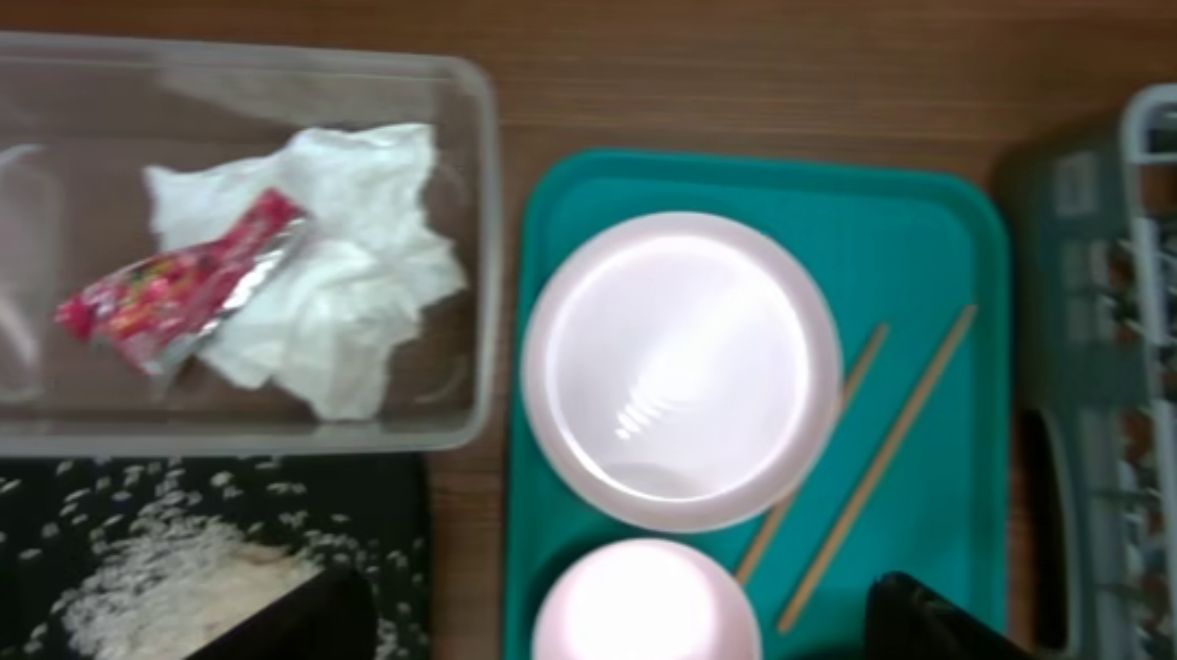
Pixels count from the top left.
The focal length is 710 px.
Operator: Distance, the plate @ (681, 367) to the chopsticks @ (877, 465)? Answer in a sentence.
Robot: The vector from the plate @ (681, 367) to the chopsticks @ (877, 465) has a length of 5.4 inches.
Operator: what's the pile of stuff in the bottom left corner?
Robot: It looks like a pile of white rice grains on a black surface.
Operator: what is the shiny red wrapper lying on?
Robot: It's on top of a crumpled white tissue inside the clear plastic bin.
Operator: Could you tell me the width of the plate @ (681, 367)? Answer in a sentence.
Robot: The real width of the plate @ (681, 367) is roughly 7.5 inches.
Operator: What distance separates the plate @ (681, 367) from the camera? Answer in a sentence.
Robot: The camera is separated from the plate @ (681, 367) by 17.0 inches.
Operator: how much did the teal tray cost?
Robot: Can't tell the tray's price from a photo.
